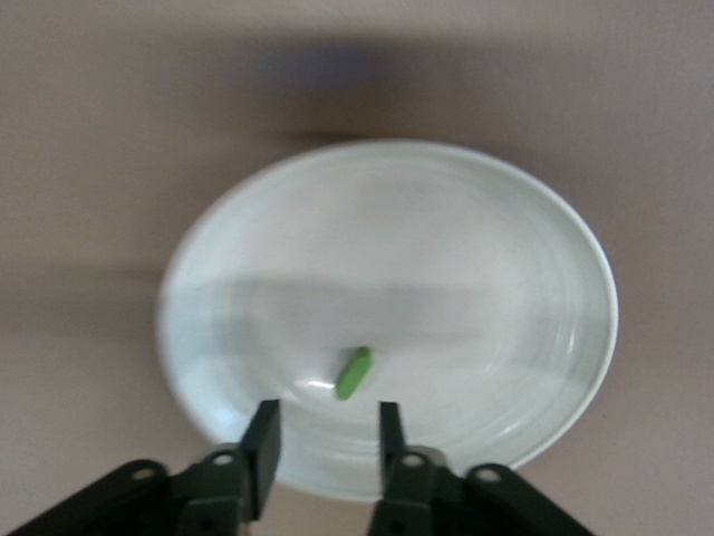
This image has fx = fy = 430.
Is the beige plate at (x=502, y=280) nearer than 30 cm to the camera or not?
yes
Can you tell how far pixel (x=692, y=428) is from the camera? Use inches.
Looks like 9 in.
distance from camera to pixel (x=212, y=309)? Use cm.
Estimated at 19 cm.
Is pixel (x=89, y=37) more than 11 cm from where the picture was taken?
yes
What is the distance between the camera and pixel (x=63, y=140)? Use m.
That's 0.17 m.
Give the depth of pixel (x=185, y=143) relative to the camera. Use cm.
Approximately 17 cm.
